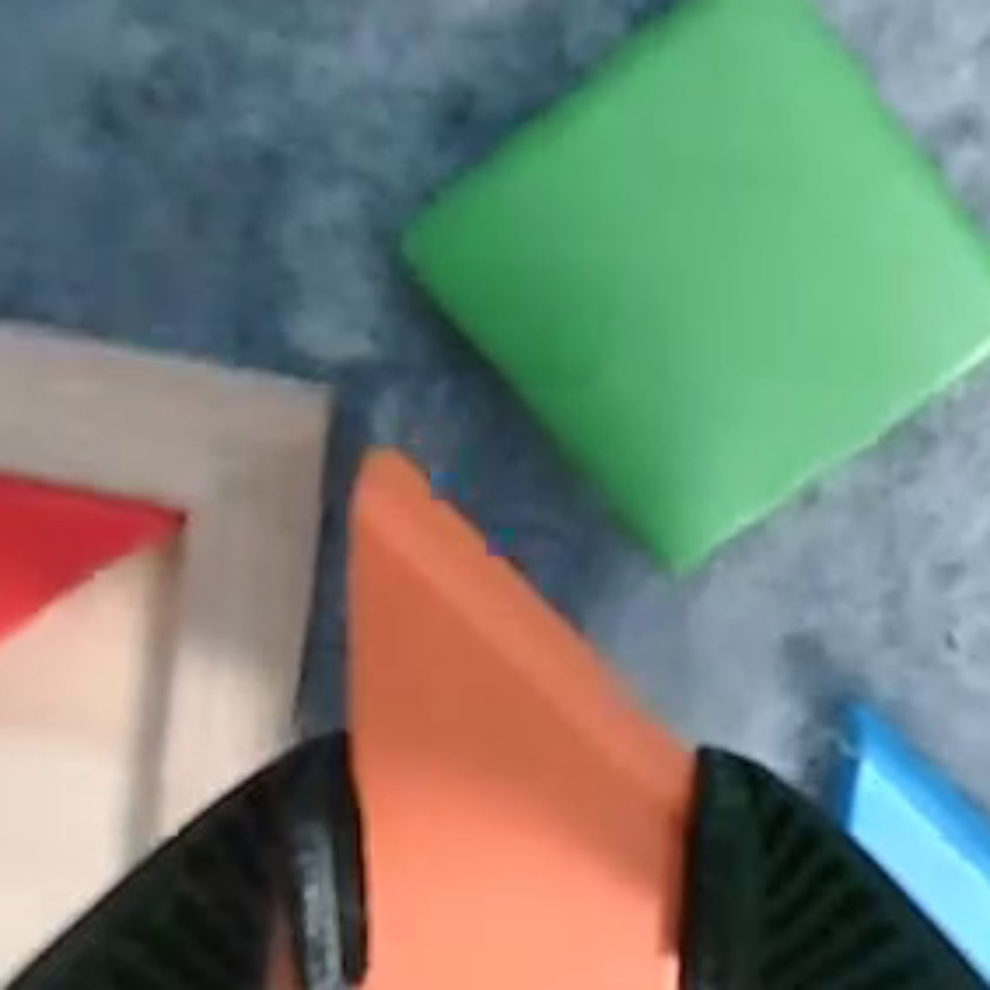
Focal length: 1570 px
Query: How wide is the green square near 718,309, so I know how far to open the claw? Round it.
Result: 0.03 m.
Query: The green square near 718,309 — depth? Round it.
Result: 0.12 m.
